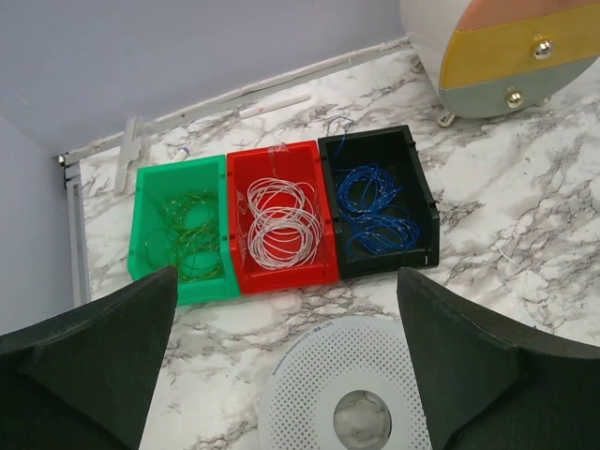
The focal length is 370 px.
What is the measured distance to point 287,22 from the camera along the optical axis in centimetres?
57.7

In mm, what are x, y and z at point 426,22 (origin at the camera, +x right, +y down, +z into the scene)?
(159, -268, 469)

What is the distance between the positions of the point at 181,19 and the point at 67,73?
0.186 metres

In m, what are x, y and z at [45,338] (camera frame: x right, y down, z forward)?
(-0.055, 0.023, 0.077)

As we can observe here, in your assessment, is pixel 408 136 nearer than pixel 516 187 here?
Yes

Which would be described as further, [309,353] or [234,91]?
[234,91]

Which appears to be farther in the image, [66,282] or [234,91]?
[234,91]

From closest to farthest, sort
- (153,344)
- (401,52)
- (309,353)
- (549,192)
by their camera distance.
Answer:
(153,344)
(309,353)
(549,192)
(401,52)

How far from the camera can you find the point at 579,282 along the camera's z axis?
0.443 metres

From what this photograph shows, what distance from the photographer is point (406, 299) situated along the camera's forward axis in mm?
138

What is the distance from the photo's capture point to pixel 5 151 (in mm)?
523

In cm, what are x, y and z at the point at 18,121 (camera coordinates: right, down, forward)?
(-44.4, -16.9, 56.6)

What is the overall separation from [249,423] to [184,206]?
30.4 cm

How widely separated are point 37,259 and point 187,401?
0.292 m

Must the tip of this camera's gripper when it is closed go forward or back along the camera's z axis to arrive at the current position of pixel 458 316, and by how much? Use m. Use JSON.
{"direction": "back", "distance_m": 0.056}

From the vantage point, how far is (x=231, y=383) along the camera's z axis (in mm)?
432

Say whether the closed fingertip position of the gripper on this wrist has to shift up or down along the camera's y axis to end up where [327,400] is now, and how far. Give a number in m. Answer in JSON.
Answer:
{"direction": "down", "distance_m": 0.147}

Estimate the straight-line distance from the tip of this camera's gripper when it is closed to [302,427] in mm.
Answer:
258

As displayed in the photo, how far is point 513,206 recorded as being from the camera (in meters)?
0.496

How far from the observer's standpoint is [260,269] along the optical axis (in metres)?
0.478

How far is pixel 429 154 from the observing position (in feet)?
1.796

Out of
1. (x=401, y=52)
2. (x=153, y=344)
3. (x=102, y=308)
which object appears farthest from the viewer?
(x=401, y=52)

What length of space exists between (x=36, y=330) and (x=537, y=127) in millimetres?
650

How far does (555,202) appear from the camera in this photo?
19.41 inches

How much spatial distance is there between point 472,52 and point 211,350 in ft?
1.564

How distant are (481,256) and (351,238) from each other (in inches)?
6.63

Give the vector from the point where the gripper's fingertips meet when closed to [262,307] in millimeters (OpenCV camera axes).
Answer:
(-44, 81, 320)
